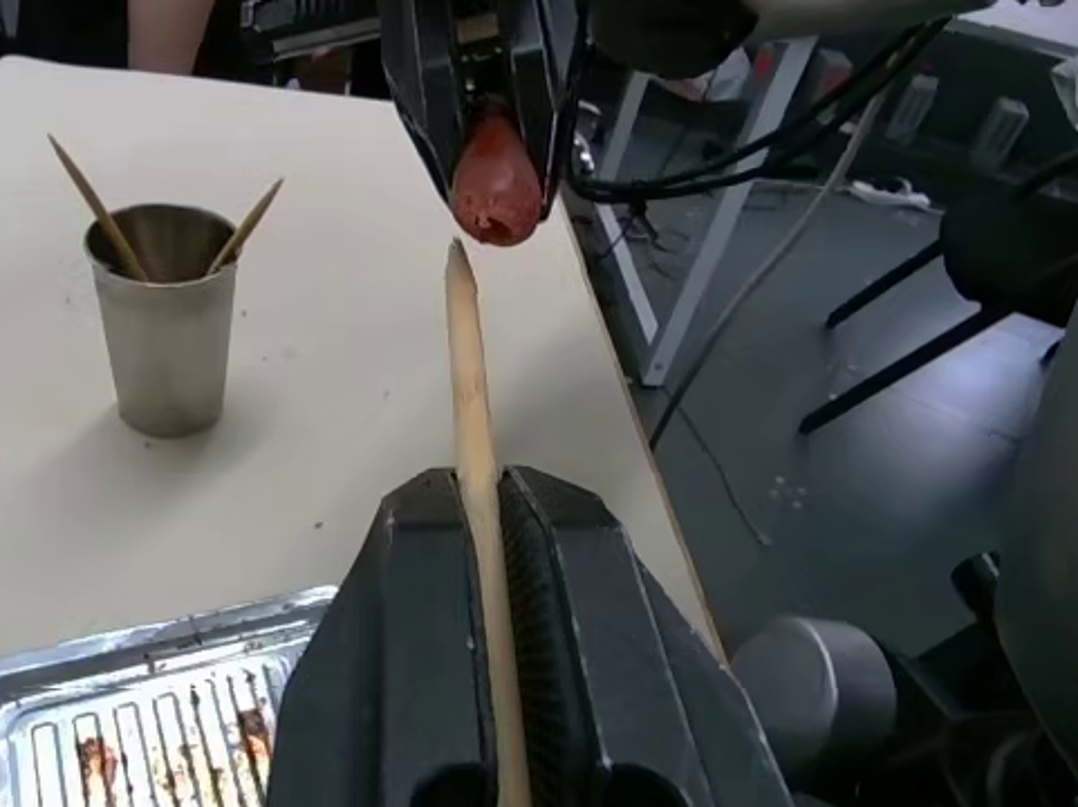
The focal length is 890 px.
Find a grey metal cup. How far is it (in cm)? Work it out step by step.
Location: (162, 339)
Edges: (158, 205), (171, 436)
Size in the image = √((171 − 158)² + (436 − 205)²) = 231 px
Physical size ≈ 9.8 cm
Distance = focal length × physical size ÷ size in the image = 890 × 9.8 ÷ 231 = 37.8 cm
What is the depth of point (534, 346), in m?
0.466
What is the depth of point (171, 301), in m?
0.342
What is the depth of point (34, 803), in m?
0.253
